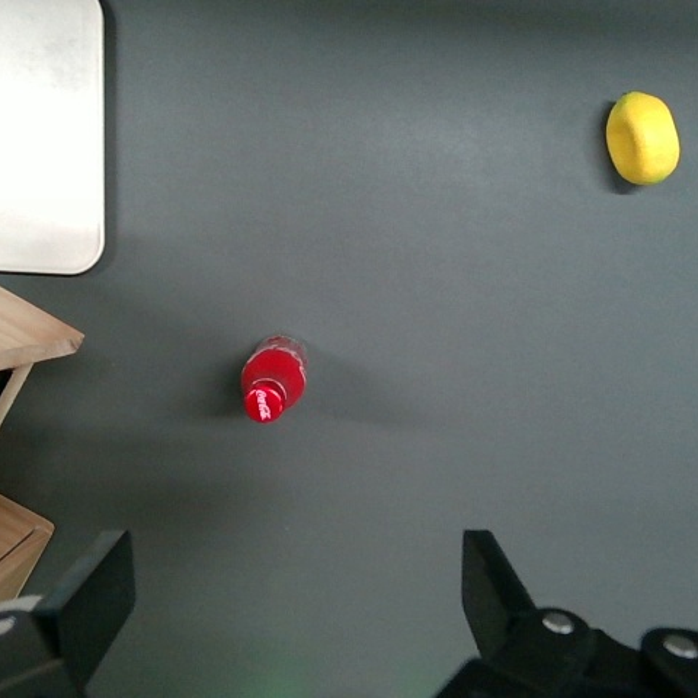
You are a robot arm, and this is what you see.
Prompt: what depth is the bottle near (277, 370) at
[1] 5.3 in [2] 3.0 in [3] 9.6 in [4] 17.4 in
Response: 4

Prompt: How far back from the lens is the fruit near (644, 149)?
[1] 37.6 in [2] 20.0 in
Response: 2

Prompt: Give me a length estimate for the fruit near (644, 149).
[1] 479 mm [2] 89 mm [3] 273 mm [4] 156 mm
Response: 2

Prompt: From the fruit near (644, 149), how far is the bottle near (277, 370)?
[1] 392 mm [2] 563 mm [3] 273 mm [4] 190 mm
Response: 1

